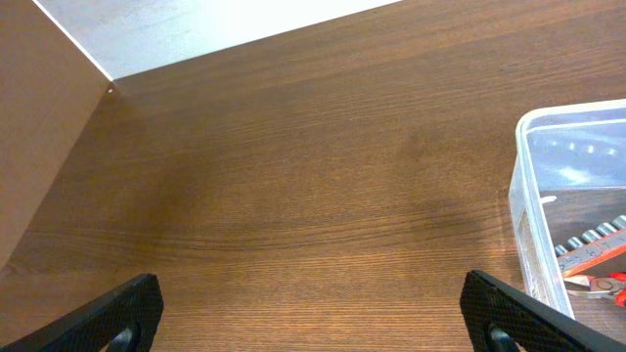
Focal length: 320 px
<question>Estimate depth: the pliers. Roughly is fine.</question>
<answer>24 centimeters</answer>
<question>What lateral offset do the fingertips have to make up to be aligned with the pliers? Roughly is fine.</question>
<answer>22 centimeters right</answer>
